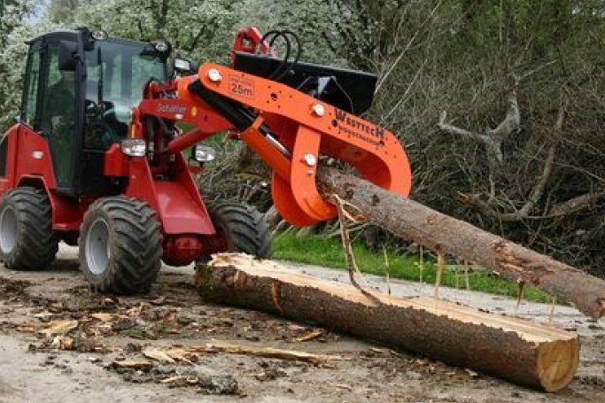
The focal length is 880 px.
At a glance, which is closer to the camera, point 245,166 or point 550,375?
point 550,375

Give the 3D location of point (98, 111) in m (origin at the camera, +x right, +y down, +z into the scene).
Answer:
(-2.23, -0.99, 9.62)

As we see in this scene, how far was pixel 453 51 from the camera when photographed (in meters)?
18.1

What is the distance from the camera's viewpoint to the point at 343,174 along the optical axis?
7.14 m

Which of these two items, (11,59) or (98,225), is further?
(11,59)

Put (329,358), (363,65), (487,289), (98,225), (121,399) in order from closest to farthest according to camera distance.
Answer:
(121,399)
(329,358)
(98,225)
(487,289)
(363,65)

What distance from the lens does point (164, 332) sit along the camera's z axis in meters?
6.86

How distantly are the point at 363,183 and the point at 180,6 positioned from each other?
73.4 ft

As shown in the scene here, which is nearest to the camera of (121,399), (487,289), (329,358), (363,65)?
(121,399)

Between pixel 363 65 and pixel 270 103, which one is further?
pixel 363 65

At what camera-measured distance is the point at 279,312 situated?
7.76m

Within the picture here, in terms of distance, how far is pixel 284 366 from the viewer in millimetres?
6009

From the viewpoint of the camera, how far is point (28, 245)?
9.87 m

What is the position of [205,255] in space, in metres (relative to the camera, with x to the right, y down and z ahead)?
(-0.98, 0.55, 8.96)

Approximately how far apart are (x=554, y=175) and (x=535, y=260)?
28.6ft

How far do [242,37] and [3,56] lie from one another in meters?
23.5

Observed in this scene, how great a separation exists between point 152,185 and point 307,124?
223cm

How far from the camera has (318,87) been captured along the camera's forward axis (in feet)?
24.7

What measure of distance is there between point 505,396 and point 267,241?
403cm

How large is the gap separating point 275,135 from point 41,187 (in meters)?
4.34

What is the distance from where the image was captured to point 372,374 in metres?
5.91

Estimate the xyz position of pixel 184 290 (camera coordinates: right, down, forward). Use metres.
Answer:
(-1.23, 0.94, 9.20)

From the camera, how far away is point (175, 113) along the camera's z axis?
28.3ft
